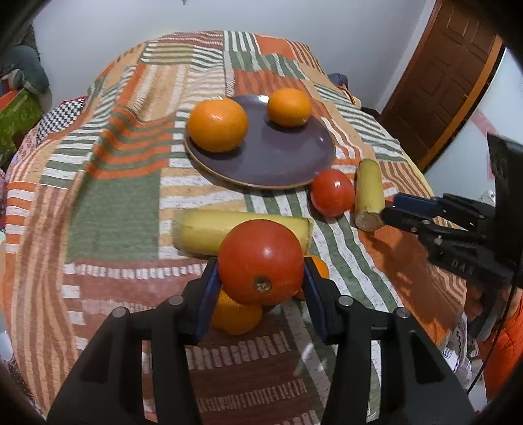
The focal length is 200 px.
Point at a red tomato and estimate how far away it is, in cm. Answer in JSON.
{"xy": [260, 257], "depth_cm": 9.3}
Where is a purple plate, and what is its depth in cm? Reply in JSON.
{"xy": [275, 157], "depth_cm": 23.5}
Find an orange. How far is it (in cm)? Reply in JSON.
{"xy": [216, 124], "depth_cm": 18.5}
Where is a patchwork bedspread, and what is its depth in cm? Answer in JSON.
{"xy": [95, 199], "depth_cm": 15.8}
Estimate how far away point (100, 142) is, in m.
0.169
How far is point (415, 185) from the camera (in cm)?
28.3
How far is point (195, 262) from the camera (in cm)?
15.2
